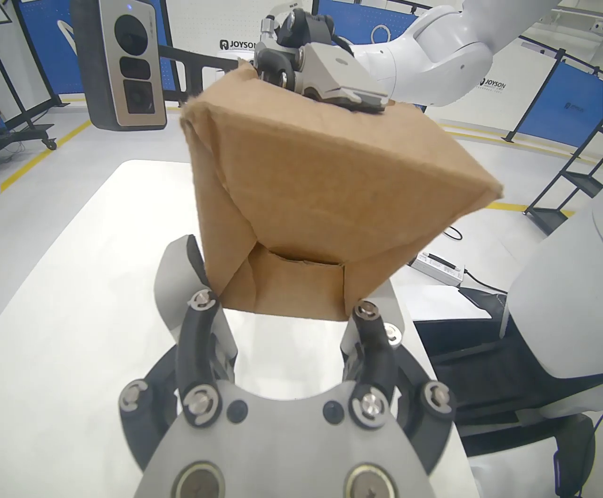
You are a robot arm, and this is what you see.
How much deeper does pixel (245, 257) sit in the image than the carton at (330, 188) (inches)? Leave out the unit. 0.9
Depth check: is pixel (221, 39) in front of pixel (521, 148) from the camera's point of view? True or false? true
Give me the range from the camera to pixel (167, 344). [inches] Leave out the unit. 11.0
